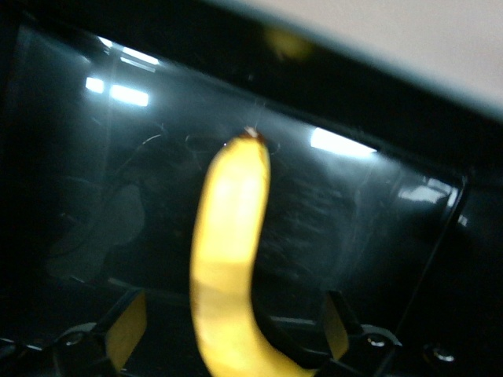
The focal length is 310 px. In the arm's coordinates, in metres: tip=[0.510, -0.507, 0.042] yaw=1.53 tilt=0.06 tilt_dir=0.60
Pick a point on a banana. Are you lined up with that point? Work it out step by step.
Banana: pixel (234, 349)
Going straight down, the gripper lands at: (235, 298)
Gap right in the picture ≈ -0.002 m
Gap up in the picture ≈ -0.033 m
Picture right, in the arm's axes = (cos(yaw), sin(yaw)) = (cos(1.53), sin(1.53)) = (0.041, 0.999)
Picture up, in the arm's axes = (-sin(yaw), cos(yaw)) = (-0.999, 0.041)
Move = gap right * picture right + gap up * picture up = -0.002 * (0.041, 0.999) + (-0.033) * (-0.999, 0.041) = (0.033, -0.003) m
Goal = tip + move = (0.510, -0.507) + (0.033, -0.003) = (0.543, -0.510) m
Length of the move = sqrt(0.033^2 + (-0.003)^2) = 0.033 m
Lined up (within 0.02 m)? 0.033 >= 0.02, so no
